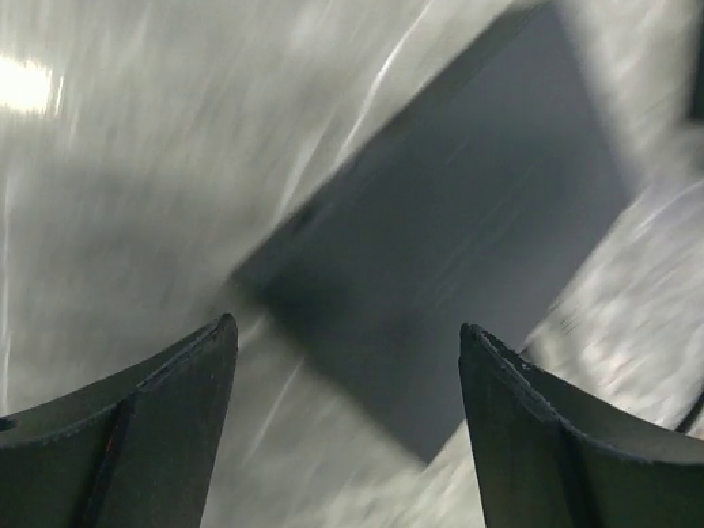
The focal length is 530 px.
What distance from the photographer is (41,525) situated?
0.06m

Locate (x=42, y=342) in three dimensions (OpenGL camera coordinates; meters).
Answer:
(-0.084, -0.021, -0.145)

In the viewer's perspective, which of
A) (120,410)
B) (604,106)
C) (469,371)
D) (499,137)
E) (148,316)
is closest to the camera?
(120,410)

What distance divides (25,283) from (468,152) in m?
0.14

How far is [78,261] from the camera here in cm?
14.7

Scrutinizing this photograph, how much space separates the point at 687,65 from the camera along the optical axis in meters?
0.28

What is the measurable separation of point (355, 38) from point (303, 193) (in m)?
0.06

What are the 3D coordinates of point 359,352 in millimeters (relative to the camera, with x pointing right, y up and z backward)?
(3, -28, -169)

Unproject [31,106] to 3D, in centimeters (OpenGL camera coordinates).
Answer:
(-8.1, 4.0, -13.6)

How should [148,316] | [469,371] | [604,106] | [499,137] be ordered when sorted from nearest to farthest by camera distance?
[469,371], [148,316], [499,137], [604,106]

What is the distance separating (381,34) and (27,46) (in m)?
0.11

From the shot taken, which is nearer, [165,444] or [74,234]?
[165,444]

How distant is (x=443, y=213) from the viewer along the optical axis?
0.584ft

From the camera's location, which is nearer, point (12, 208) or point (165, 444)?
point (165, 444)

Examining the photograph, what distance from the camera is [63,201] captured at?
14.3 centimetres

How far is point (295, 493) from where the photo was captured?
196 millimetres

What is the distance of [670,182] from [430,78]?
0.18 meters

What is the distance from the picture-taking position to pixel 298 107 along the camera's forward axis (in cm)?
17.3

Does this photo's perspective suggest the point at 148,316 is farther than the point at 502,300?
No

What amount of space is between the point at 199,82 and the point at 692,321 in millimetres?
330

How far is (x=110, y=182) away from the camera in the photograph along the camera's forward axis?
0.486 feet

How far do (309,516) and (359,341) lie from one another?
80mm

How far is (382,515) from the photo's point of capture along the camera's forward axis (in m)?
0.22
